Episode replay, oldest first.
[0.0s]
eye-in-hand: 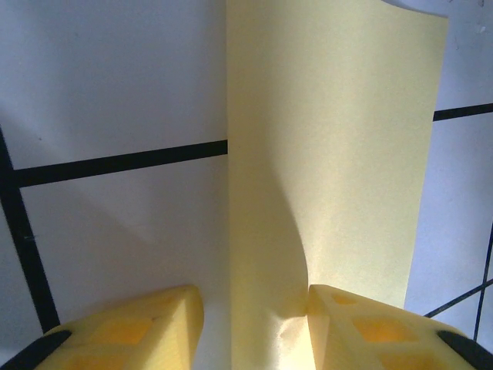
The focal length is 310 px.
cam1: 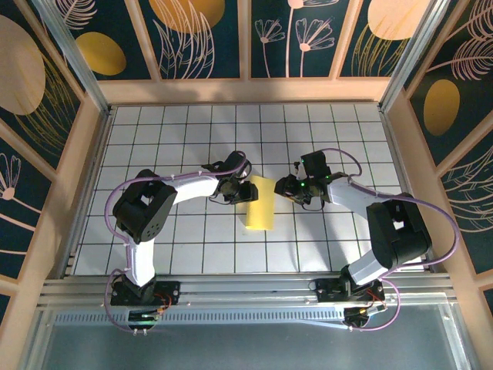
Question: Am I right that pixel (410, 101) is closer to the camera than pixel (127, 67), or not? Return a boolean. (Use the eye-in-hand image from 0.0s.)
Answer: false

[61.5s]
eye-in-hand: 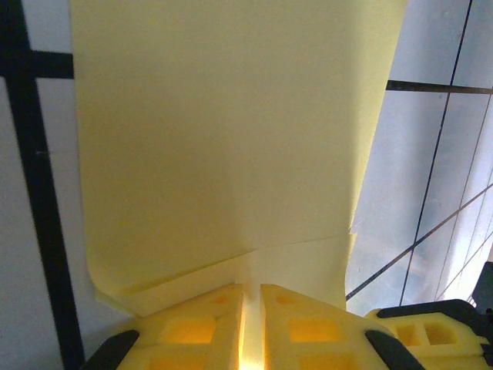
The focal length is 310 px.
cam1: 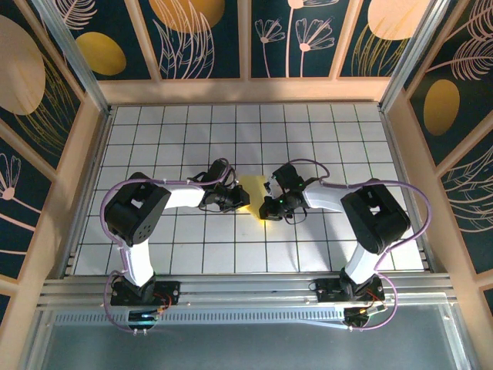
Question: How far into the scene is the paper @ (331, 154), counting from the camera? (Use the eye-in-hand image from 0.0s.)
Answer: Roughly 99 millimeters from the viewpoint.

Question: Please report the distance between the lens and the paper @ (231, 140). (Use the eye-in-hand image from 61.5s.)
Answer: 76 millimeters, roughly.

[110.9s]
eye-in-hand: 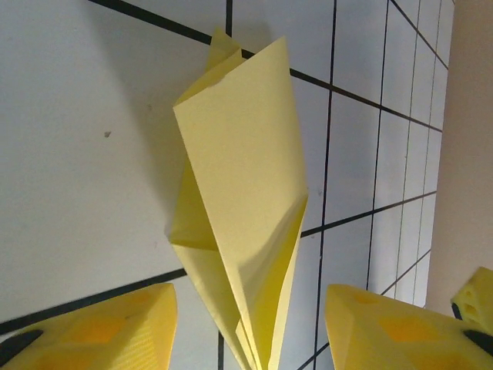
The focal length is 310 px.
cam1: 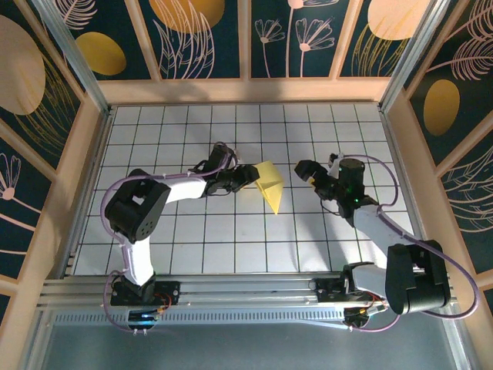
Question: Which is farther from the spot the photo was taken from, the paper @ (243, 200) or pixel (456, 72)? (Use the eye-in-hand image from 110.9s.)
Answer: The more distant is pixel (456, 72).

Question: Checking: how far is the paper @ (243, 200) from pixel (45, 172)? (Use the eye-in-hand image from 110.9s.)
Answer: It's about 70 millimeters.

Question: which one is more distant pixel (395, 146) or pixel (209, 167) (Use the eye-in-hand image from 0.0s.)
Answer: Looks like pixel (395, 146).

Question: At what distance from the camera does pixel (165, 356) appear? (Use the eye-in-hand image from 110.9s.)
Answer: It's 83 millimeters away.

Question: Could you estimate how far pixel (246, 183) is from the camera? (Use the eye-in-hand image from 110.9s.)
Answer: Roughly 129 millimeters.

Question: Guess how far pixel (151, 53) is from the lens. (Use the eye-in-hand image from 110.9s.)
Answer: Close to 112 millimeters.

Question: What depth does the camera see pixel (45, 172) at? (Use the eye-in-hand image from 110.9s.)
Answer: It's 91 millimeters away.

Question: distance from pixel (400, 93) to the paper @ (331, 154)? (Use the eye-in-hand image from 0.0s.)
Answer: Roughly 36 millimeters.

